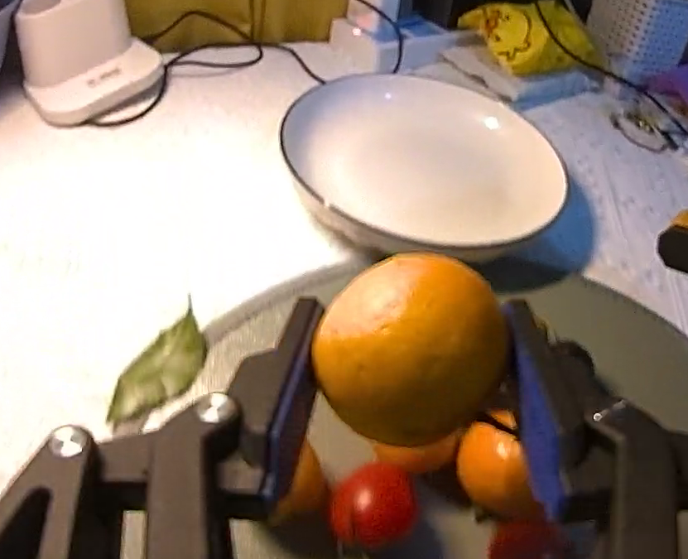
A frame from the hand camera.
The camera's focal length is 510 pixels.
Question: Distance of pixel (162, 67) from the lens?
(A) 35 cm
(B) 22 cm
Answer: (A)

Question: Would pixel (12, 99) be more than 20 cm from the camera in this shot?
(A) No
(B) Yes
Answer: (B)

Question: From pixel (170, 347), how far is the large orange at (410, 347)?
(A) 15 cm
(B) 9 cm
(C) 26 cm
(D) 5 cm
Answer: (A)

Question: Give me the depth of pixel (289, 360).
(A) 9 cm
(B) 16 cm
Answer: (A)

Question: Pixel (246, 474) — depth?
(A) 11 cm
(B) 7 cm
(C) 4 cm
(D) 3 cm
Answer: (B)

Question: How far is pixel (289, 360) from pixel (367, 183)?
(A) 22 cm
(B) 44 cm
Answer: (A)

